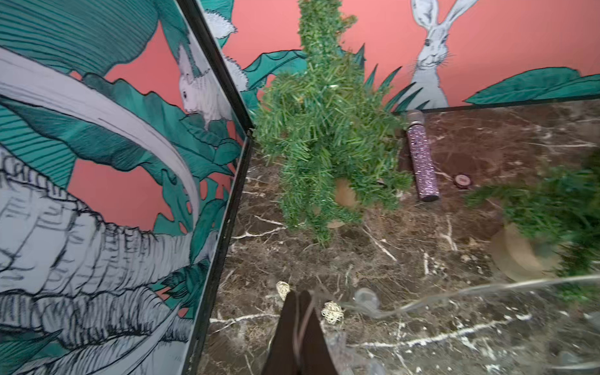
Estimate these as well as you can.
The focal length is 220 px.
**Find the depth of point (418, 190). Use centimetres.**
Roughly 48.5 centimetres.

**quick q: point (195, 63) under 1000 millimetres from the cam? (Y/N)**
Y.

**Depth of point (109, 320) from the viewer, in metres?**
Roughly 0.313 metres.

